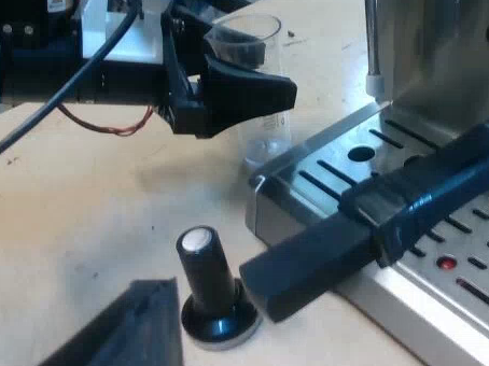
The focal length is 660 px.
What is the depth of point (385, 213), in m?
0.240
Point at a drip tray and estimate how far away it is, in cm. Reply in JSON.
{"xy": [439, 299], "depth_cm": 34.1}
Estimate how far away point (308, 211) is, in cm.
40.5
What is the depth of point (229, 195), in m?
0.522
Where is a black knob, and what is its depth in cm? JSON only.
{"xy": [220, 318], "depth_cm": 40.2}
